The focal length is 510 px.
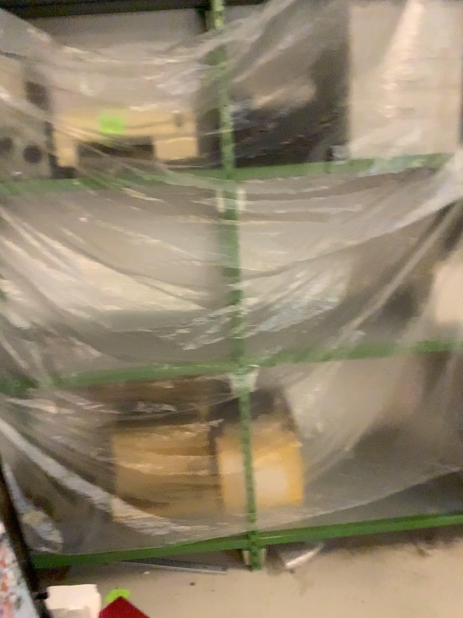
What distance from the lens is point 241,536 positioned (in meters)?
2.03

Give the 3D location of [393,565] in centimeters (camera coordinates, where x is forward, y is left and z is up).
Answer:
(199, -63, -102)

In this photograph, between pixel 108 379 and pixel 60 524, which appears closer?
pixel 108 379

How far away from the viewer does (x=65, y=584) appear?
2016mm

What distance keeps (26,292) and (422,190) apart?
132 cm

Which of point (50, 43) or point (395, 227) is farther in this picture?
point (395, 227)

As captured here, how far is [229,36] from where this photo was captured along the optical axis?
1496mm

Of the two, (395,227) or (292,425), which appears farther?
(292,425)

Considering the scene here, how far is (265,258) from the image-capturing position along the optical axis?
1616 mm

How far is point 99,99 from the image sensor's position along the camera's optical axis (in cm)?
150

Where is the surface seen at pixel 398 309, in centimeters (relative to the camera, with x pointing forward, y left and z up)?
(175, -57, -2)

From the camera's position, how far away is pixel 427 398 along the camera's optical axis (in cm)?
185

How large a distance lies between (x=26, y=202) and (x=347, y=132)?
3.45 ft

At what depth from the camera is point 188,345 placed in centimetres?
172

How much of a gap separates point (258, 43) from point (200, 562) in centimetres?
191

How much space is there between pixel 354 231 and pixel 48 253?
98 cm

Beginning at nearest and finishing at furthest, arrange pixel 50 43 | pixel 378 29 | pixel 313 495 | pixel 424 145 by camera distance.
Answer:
pixel 50 43 < pixel 378 29 < pixel 424 145 < pixel 313 495

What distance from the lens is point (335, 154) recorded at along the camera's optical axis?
167 cm

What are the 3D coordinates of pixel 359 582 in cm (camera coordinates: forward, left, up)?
(193, -49, -105)

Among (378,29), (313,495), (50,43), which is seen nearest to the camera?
(50,43)

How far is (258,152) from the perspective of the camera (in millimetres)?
1674

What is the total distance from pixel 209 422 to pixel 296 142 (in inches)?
39.2

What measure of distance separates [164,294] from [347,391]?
0.71 m
